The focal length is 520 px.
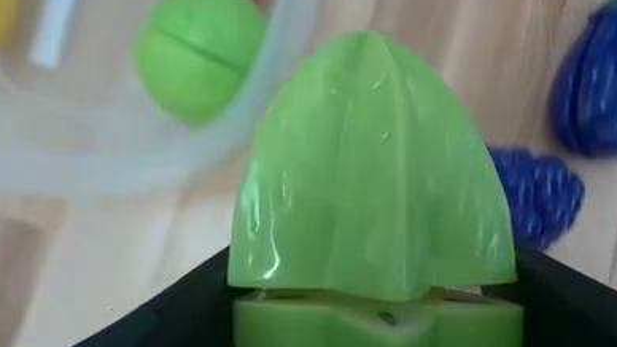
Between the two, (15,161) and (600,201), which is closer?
(15,161)

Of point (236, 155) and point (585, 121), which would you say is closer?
point (585, 121)

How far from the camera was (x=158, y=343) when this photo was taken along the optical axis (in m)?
0.063

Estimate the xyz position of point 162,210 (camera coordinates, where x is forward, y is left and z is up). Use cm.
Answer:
(21.5, 6.0, -1.5)

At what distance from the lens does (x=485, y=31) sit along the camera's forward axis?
0.222 m

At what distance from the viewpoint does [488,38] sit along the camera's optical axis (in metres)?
0.221

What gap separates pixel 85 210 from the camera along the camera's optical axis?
0.709 ft

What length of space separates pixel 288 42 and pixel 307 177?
10.7 cm

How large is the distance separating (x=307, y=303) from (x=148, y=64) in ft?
0.425

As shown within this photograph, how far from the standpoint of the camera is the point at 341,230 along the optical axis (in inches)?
3.11

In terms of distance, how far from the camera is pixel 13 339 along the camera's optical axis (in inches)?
8.25

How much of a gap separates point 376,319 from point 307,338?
1.1 cm

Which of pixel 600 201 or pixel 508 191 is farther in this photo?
pixel 600 201

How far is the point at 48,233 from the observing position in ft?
0.707

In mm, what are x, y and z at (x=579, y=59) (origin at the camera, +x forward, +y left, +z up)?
(194, -104, 44)

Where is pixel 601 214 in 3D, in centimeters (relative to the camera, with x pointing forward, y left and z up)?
(20.8, -12.1, -1.7)

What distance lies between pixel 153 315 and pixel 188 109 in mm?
118

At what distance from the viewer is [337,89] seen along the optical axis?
0.277 feet

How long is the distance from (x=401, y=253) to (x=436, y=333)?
0.51 inches

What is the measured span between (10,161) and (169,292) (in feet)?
0.429

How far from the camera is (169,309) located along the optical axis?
0.073 meters
